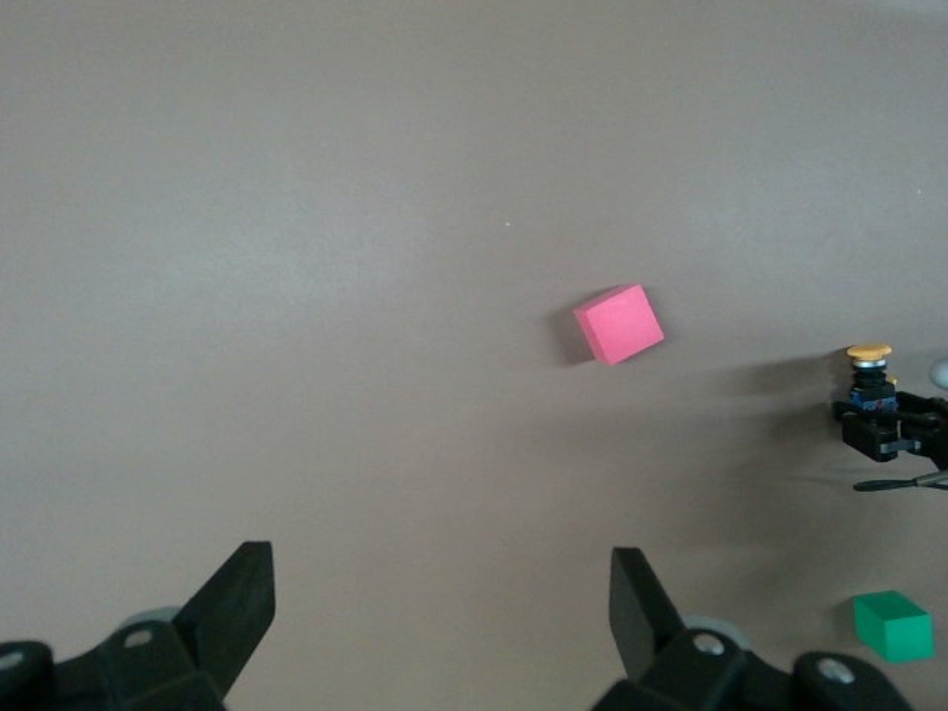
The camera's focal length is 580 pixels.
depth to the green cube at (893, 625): 59.8 cm
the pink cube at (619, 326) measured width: 6.7 cm
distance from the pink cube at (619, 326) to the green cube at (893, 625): 43.5 cm
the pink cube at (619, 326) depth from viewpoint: 55.2 cm
